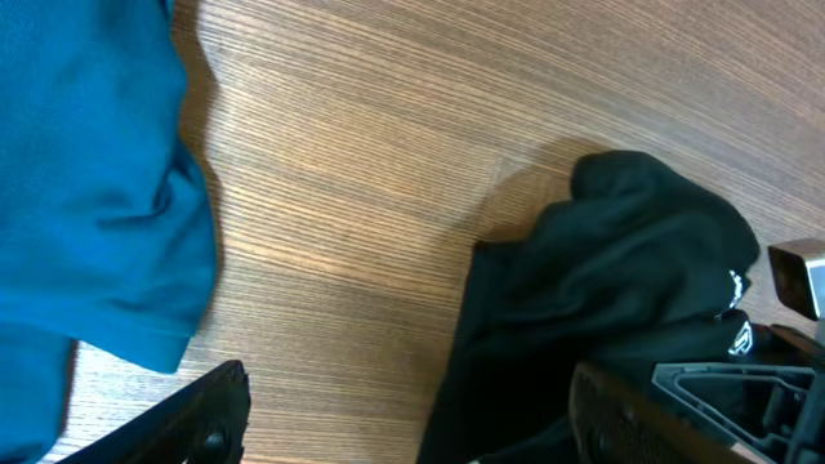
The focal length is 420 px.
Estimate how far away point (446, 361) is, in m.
0.276
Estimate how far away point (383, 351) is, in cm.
26.2
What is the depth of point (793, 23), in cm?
29.2
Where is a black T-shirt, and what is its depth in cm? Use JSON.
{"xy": [605, 297], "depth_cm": 24.5}
